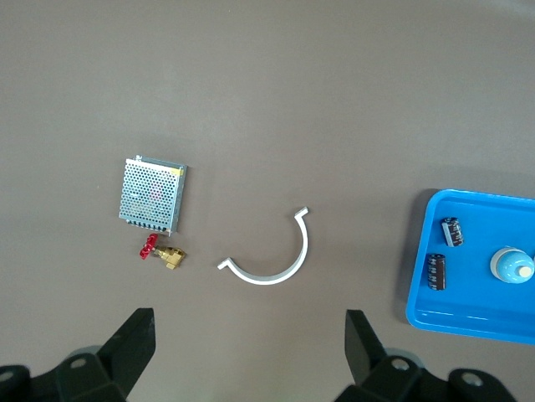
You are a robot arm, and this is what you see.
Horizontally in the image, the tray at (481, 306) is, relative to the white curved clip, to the right.
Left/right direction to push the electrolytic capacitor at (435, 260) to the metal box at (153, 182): left.
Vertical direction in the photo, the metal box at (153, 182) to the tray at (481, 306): down.
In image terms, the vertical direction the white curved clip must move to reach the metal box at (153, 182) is up.
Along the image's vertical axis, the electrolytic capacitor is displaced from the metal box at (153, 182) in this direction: down.
